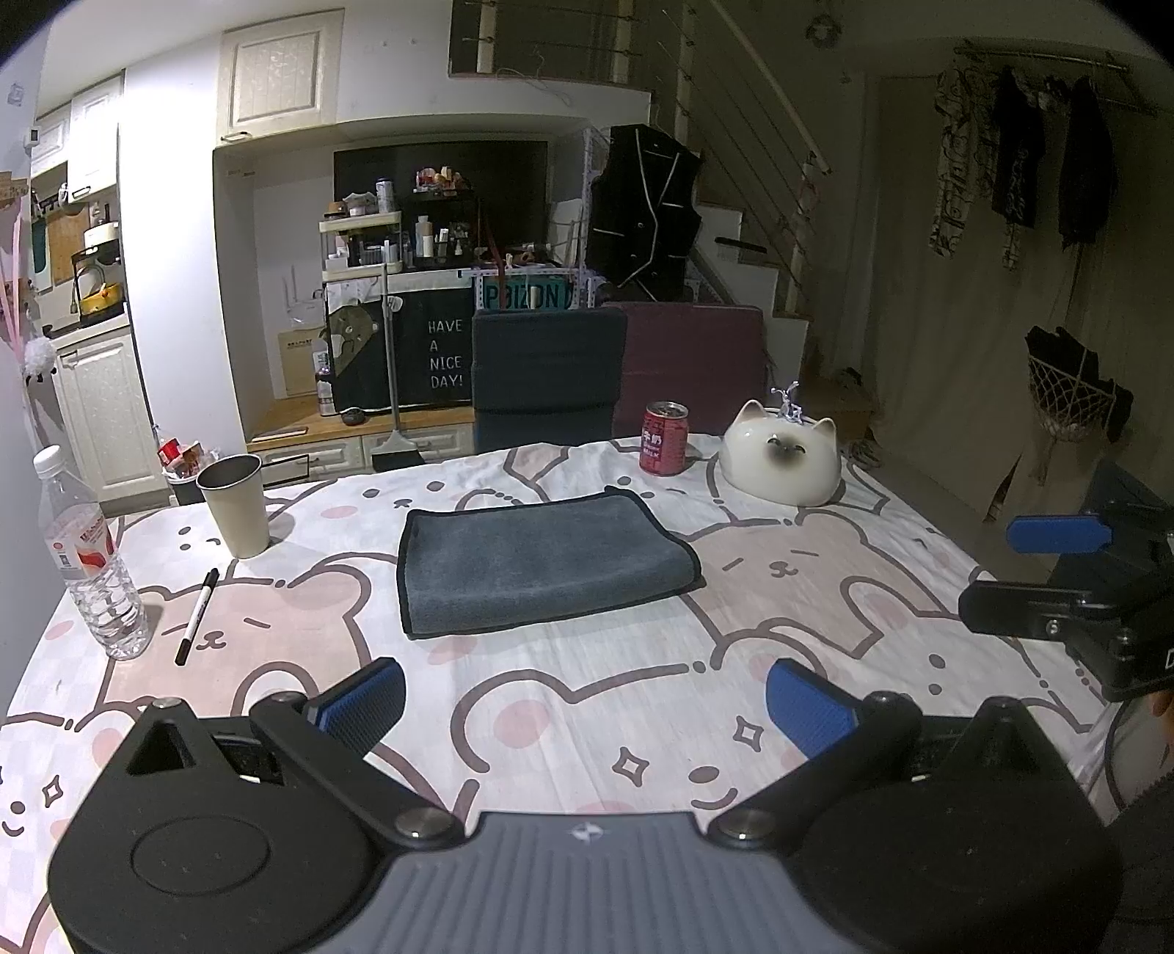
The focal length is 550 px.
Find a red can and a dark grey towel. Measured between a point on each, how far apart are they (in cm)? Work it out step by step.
Red can: pixel (666, 422), depth ~ 71.6 cm
Dark grey towel: pixel (475, 571), depth ~ 54.3 cm
Offset across the image ~ 28.8 cm
Depth offset = 71.6 - 54.3 = 17.3 cm
Distance = sqrt(offset across the image**2 + depth offset**2) = sqrt(28.8**2 + 17.3**2) = 33.6 cm
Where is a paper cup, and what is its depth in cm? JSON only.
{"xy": [230, 485], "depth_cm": 49.4}
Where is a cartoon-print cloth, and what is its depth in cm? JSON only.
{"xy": [642, 707], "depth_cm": 42.8}
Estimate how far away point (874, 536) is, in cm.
65.6
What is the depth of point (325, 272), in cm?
178.3
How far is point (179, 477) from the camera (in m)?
1.690
